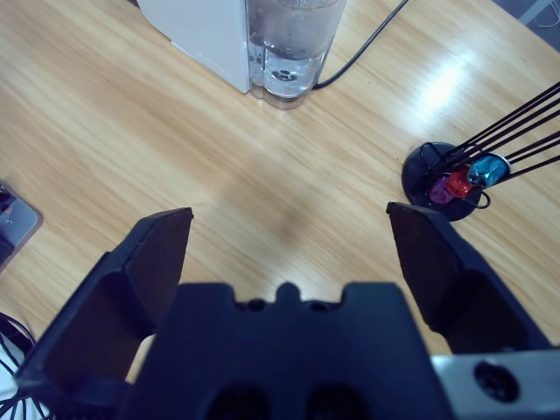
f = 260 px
What's the z-distance of the spot at <490, 286> from the camera?
[A] 2.9 centimetres
[B] 11.0 centimetres
[C] 7.0 centimetres
[D] 4.5 centimetres
=> [C] 7.0 centimetres
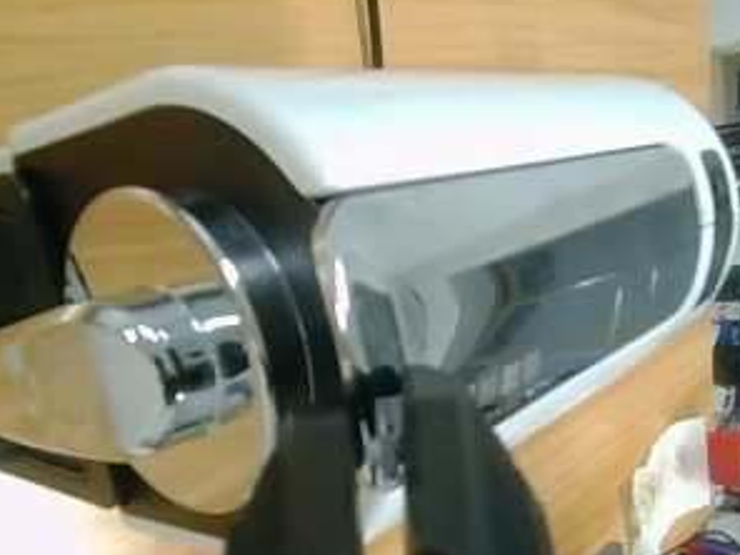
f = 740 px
What's the z-distance of the spot at <293, 261> from the camera?
[A] 29.6 centimetres
[B] 138.7 centimetres
[C] 13.6 centimetres
[D] 64.0 centimetres
=> [C] 13.6 centimetres
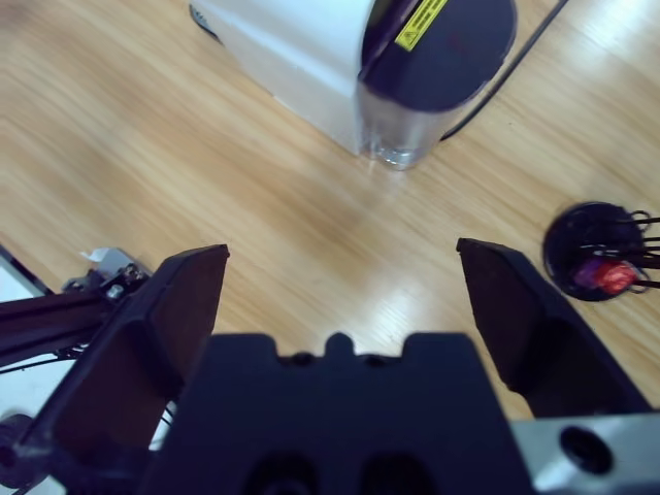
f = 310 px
What's the z-distance of the spot at <19, 377> from the camera?
[A] 83.0 centimetres
[B] 41.9 centimetres
=> [B] 41.9 centimetres
